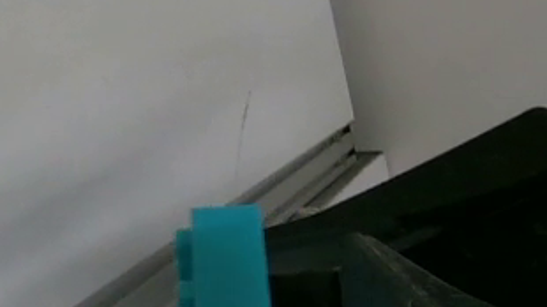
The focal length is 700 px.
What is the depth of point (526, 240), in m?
0.206
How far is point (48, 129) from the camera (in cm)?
46.4
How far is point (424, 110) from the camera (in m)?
0.831
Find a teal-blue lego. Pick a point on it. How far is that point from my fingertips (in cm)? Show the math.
Where the fingertips would meet: pixel (155, 244), depth ≈ 14.9 cm
Teal-blue lego: pixel (221, 253), depth ≈ 18.6 cm
Forward = object depth - fingertip depth = 18.6 - 14.9 = 3.7 cm
Right of the fingertips ≈ 1.6 cm
Down from the fingertips ≈ 0.6 cm
Straight-line distance = √(forward² + right² + down²) = √(3.7² + 1.6² + 0.6²) = 4.1 cm
